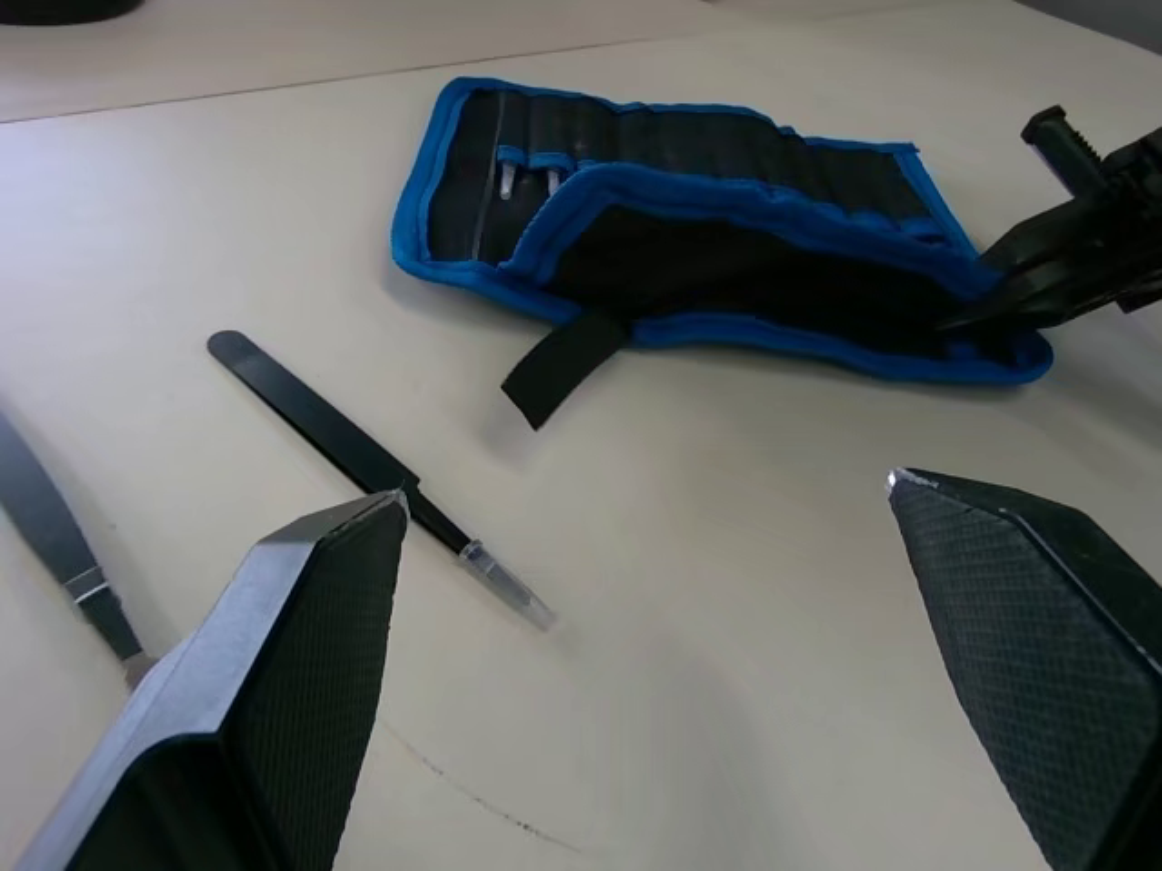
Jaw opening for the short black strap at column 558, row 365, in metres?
roughly 0.016 metres
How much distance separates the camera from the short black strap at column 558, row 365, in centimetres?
The short black strap at column 558, row 365 sits about 19.3 centimetres away.
